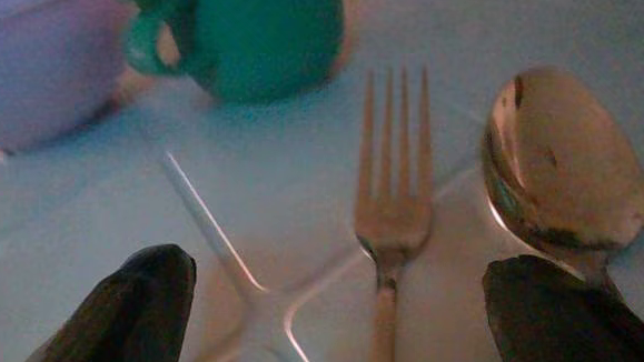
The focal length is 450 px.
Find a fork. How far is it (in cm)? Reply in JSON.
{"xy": [387, 271], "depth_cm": 12.0}
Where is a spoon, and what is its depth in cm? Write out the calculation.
Position in the image: (561, 167)
Edges: (503, 220), (615, 122)
Size in pixels = sqrt((615 - 503)**2 + (220 - 122)**2) = 149 px
True size ~ 3.9 cm
Depth = focal length * true size / size in pixels = 450 * 3.9 / 149 = 11.8 cm
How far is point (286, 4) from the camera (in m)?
0.16
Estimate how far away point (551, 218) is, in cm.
11.6
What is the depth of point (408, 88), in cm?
18.2
